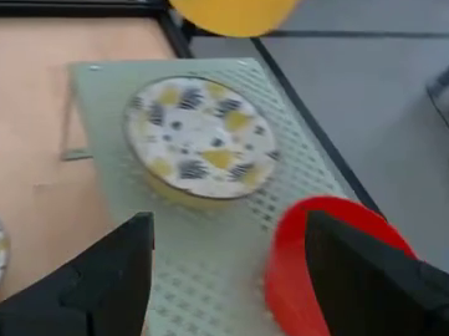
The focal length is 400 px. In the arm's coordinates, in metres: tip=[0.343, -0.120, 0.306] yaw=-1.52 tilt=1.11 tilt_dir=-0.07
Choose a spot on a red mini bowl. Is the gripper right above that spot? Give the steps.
Red mini bowl: pixel (291, 303)
Going straight down, the gripper lands: below the picture
Offset right in the picture ≈ 0.092 m
Offset up in the picture ≈ 0.044 m
Picture right, in the arm's axes = (cos(yaw), sin(yaw)) = (cos(-1.52), sin(-1.52)) = (0.051, -0.999)
Picture up, in the arm's axes = (-sin(yaw), cos(yaw)) = (0.999, 0.051)
Move = offset right × picture right + offset up × picture up = 0.092 × (0.051, -0.999) + 0.044 × (0.999, 0.051) = (0.049, -0.090) m
Target = tip + move = (0.343, -0.120) + (0.049, -0.090) = (0.392, -0.210) m
Distance to move = √(0.049² + (-0.090)²) = 0.102 m
Lined up (within 0.02 m)? 0.102 ≥ 0.02, so no
